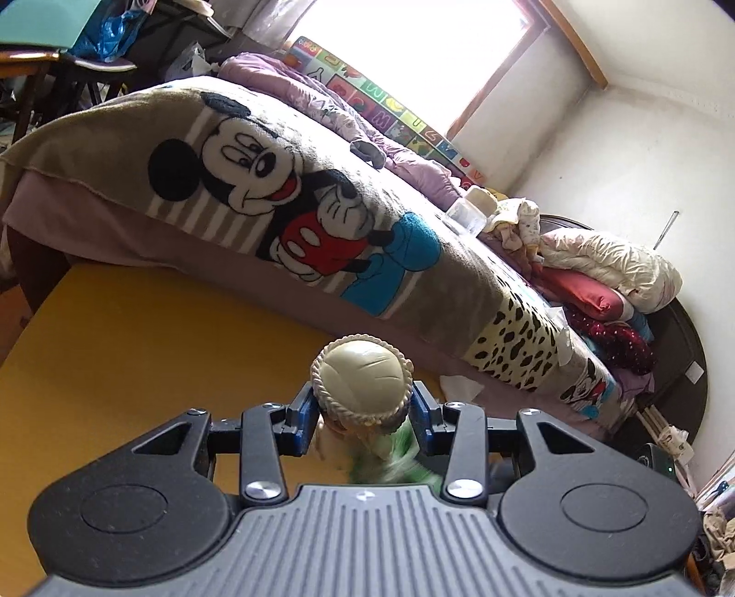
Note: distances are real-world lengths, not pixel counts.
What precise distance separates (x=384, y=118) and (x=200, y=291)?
2008 millimetres

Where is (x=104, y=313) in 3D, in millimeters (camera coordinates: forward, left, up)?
(249, 237, -6)

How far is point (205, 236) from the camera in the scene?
1.070 feet

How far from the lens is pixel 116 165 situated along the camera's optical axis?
0.243m

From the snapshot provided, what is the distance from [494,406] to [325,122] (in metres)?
1.416

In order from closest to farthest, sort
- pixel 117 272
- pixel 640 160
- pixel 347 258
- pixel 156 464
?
1. pixel 156 464
2. pixel 117 272
3. pixel 347 258
4. pixel 640 160

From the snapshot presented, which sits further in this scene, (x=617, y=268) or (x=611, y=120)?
(x=611, y=120)

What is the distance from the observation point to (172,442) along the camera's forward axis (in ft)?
0.260

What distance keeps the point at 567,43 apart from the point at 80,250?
3.209 meters

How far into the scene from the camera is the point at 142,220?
29.2cm

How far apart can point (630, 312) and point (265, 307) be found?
1.354 meters

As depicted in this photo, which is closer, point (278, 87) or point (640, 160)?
point (278, 87)

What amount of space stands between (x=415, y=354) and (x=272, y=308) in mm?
234

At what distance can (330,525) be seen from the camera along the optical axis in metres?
0.052

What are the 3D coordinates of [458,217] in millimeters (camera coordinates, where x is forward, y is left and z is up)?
(625, -179, 170)

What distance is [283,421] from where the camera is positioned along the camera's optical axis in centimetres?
10.6

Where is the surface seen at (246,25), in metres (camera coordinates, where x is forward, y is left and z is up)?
(1.365, 0.658, 1.579)

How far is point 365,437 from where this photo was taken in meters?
0.128

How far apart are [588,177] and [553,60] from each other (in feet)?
3.416

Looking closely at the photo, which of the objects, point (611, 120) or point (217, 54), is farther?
point (611, 120)

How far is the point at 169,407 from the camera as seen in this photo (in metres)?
0.235

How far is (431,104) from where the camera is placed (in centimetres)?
201.5

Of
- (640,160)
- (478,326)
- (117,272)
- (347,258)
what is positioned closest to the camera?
(117,272)
